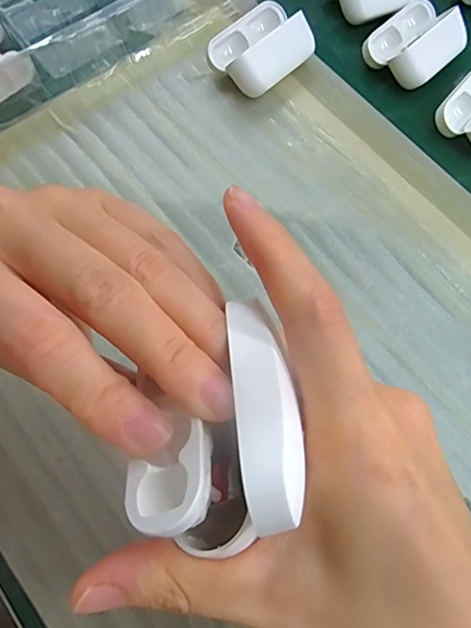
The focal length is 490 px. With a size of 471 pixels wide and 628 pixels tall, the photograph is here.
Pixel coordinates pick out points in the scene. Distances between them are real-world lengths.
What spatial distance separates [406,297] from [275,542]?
0.627 feet

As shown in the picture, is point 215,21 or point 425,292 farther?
point 215,21

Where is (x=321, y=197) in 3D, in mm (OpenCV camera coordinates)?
(53, -71, 295)

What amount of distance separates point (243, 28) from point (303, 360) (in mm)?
294

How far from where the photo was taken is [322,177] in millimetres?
301

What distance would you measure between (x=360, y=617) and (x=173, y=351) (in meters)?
0.08

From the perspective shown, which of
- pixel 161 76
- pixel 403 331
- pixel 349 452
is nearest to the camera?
pixel 349 452

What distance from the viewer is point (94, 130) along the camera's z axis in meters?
0.34

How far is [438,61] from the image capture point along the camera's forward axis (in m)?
0.33

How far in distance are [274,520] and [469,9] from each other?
1.357 ft

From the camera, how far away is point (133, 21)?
1.187 feet

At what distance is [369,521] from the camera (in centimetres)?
11.4

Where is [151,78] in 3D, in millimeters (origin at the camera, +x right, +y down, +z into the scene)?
(-58, -164, 344)

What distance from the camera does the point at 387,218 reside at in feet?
0.96

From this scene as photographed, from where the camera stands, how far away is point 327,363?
0.392ft

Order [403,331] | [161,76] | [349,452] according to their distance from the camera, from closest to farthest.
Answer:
[349,452], [403,331], [161,76]

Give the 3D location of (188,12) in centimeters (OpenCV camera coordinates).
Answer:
(-3.4, -22.3, 36.4)

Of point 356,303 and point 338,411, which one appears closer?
point 338,411

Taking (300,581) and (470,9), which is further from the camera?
(470,9)

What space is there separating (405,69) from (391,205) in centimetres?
10.2

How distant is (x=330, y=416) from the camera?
0.12 m

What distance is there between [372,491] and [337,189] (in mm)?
222

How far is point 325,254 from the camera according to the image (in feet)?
0.94
